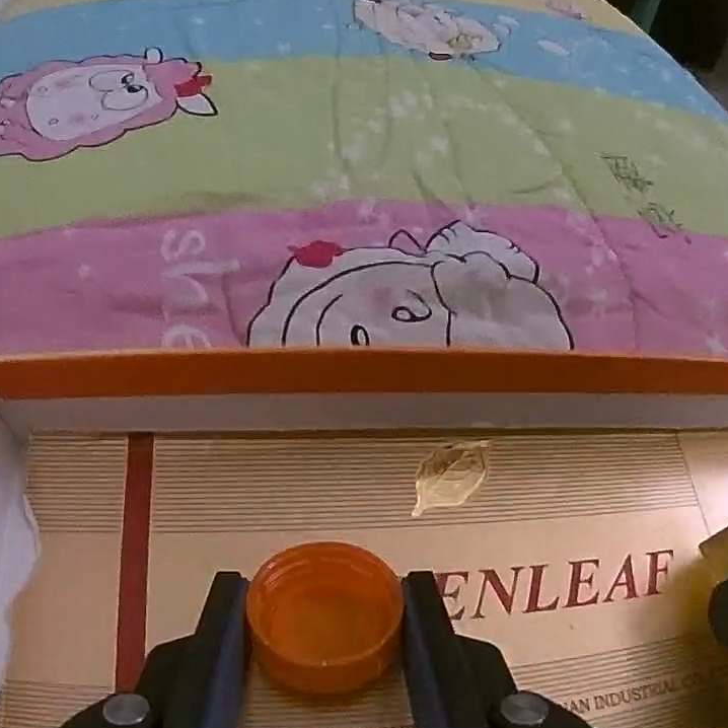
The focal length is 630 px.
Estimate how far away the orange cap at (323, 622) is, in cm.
12.4
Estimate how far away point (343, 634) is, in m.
0.118
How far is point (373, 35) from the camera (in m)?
0.293
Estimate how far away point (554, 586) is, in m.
0.135
